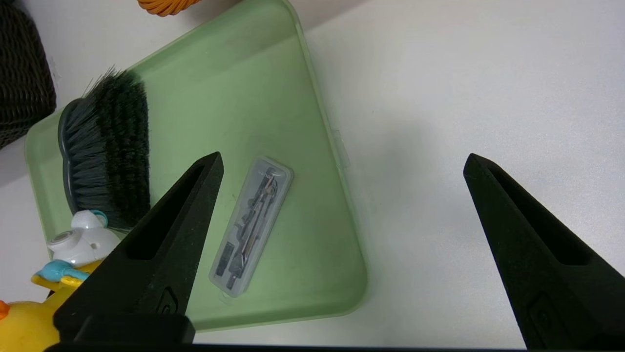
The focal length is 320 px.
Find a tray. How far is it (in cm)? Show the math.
Location: (235, 104)
Endpoints: (201, 25), (284, 321)
Apparent size = sqrt((284 - 201)^2 + (321 - 25)^2) = 307 px
Real size: about 27.5 cm
Depth = focal length * real size / apparent size = 320 * 27.5 / 307 = 28.7 cm
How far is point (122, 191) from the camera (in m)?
0.296
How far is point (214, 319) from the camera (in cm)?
30.5
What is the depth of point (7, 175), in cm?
42.0
